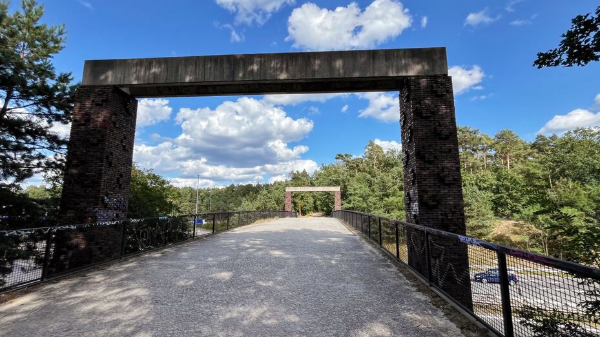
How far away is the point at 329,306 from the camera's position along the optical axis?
11.4ft

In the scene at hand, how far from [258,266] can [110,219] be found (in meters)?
3.96

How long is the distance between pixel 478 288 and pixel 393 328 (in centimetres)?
188

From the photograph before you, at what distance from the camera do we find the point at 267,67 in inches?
269

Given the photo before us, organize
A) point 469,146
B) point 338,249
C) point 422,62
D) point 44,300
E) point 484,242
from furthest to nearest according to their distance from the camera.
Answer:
point 469,146
point 338,249
point 422,62
point 44,300
point 484,242

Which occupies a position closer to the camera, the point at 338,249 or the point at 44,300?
the point at 44,300

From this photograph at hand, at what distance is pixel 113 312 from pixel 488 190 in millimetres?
43040

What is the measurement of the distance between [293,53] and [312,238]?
5954 millimetres

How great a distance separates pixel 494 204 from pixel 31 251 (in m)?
43.5

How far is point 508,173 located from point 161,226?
142 ft

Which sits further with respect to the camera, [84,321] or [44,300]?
[44,300]

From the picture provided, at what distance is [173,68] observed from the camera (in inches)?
277

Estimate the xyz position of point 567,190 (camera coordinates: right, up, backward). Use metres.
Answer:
(15.79, -1.27, -15.96)

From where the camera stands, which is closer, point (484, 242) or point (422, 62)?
point (484, 242)

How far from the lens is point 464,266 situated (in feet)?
13.7

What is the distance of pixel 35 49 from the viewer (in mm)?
8874

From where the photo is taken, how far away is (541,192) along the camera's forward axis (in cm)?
428

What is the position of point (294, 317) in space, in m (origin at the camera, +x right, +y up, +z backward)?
(-0.05, -1.70, -3.17)

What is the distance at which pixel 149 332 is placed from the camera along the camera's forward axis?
2.86 metres

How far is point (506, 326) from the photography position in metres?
2.43

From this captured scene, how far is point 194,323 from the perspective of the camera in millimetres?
3035

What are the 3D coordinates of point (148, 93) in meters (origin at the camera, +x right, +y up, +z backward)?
(-4.01, 2.01, -7.57)

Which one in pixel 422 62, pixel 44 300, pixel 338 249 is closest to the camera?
pixel 44 300
